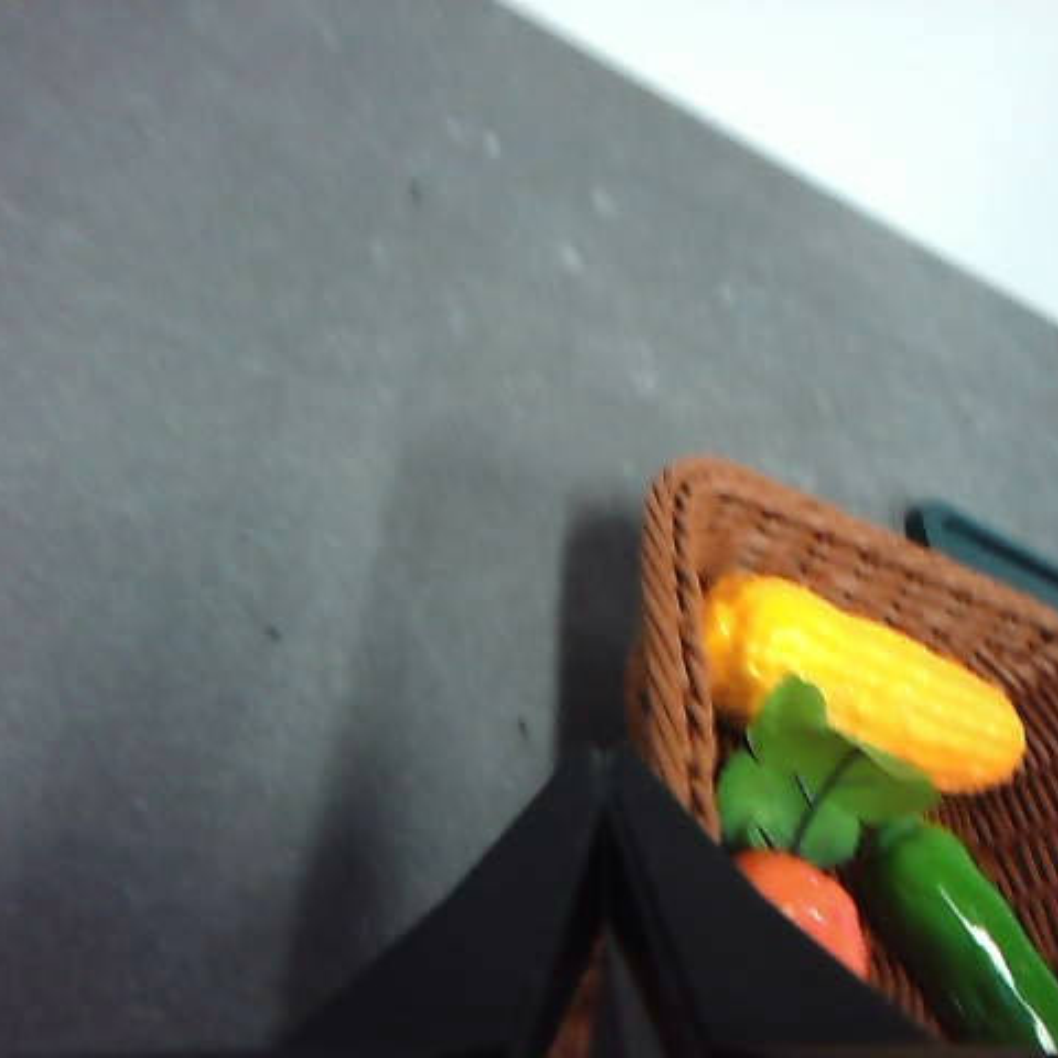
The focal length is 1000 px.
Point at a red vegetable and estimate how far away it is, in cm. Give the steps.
Position in the image: (787, 880)
Edges: (751, 848), (864, 943)
Apparent size = √((864 − 751)² + (943 − 848)²) = 148 px
True size ≈ 3.5 cm
Distance = focal length × true size / apparent size = 1000 × 3.5 / 148 = 23.6 cm
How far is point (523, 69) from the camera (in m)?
0.591
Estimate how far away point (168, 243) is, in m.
0.341
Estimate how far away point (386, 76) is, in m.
0.498
